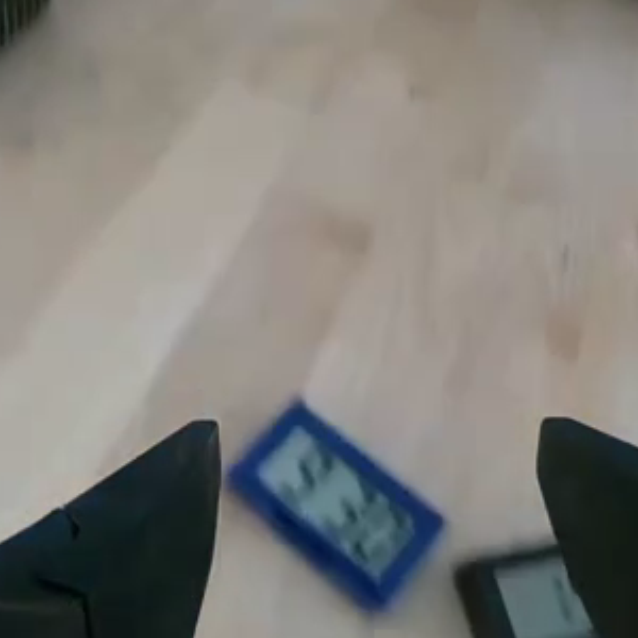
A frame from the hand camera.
What does the blue rectangle located at (337,502) measure lengthwise (inches)? Answer in a sentence. Answer: The overall length of the blue rectangle located at (337,502) works out to 2.5 inches.
How wide must the gripper open to fit around the blue rectangle located at (337,502) (inches)? Answer in a sentence. Answer: A grasp on the blue rectangle located at (337,502) requires a jaw opening of about 1.4 inches.
